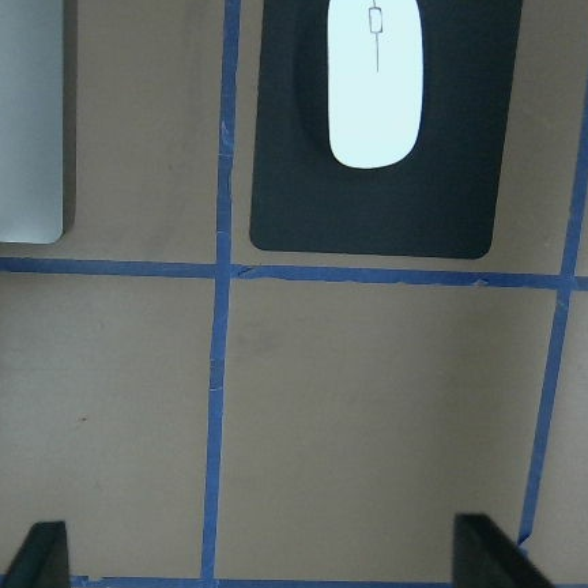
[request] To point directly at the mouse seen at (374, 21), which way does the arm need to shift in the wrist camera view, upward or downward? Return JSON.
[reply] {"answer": "up"}
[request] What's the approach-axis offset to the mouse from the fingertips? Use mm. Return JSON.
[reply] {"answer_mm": 243}
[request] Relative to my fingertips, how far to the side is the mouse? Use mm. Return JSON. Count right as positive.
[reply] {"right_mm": 86}
